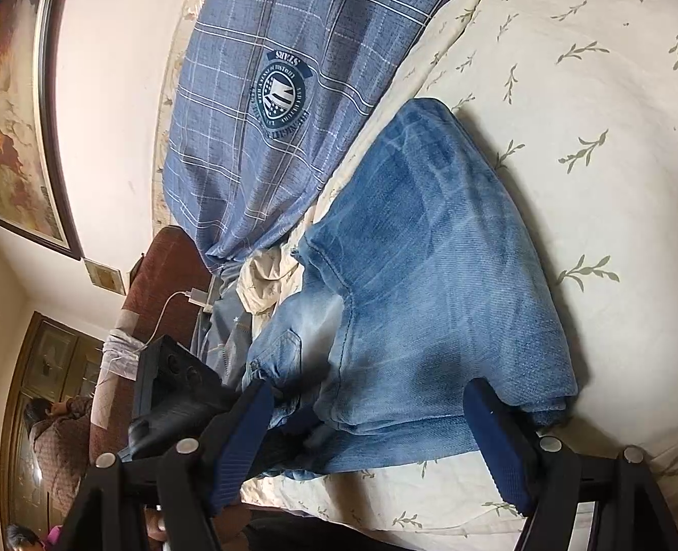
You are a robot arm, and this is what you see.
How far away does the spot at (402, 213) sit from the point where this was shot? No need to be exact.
0.19 metres
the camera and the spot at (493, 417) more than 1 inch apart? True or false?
true
